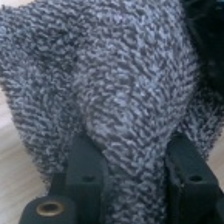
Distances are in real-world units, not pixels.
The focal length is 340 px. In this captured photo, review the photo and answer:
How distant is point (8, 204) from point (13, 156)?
0.96 inches

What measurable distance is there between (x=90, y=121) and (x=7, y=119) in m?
0.098

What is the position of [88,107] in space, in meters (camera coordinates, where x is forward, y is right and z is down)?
(0.093, -0.007, -0.001)

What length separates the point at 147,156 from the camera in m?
0.086

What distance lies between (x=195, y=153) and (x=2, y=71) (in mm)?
66

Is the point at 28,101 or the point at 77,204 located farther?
the point at 28,101

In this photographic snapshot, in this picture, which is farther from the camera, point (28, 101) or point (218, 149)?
point (218, 149)

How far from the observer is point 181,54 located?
0.094 metres

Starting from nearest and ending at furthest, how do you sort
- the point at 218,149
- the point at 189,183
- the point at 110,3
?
the point at 189,183, the point at 110,3, the point at 218,149

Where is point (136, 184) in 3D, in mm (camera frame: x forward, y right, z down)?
(83, 6, 18)

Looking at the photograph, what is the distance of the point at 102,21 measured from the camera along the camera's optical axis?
0.098 m

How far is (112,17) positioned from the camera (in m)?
0.097

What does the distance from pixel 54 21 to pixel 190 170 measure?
0.062 metres

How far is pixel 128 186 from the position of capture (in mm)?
83

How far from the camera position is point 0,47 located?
107 mm

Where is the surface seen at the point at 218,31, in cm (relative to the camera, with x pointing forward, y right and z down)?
(9.7, 3.0, -2.2)

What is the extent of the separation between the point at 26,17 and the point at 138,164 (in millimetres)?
59

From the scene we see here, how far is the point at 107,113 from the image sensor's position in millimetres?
88

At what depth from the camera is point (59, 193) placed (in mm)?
83

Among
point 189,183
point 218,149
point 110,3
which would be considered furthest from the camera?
point 218,149

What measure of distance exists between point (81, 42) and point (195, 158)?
0.048 metres

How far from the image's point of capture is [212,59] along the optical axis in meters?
0.091
